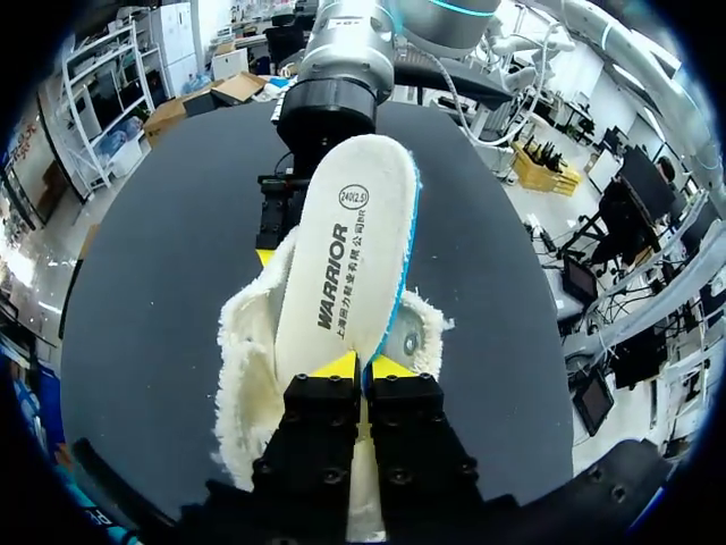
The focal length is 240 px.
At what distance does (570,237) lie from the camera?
1455 mm

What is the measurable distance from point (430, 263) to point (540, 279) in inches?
5.94

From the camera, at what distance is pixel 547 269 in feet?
2.661

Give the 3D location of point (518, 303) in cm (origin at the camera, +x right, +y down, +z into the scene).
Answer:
(16.3, 4.0, 21.6)

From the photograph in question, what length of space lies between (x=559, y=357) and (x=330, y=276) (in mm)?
260

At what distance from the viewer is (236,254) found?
0.212m

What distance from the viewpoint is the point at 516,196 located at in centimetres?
158.3

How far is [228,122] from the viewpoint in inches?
14.44

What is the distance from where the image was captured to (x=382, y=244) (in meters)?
0.107

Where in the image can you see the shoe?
(248, 363)

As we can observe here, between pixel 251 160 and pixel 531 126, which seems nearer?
pixel 251 160

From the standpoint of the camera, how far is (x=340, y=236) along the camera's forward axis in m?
0.120

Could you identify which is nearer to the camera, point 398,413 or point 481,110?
point 398,413

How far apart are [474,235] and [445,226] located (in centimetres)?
3.8

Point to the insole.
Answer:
(346, 249)

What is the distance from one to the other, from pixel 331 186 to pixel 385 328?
0.262ft

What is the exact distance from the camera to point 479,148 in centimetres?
133.6

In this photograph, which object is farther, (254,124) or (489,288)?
(254,124)

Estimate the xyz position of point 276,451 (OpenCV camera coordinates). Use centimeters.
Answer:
(-2.6, 5.4, 5.1)
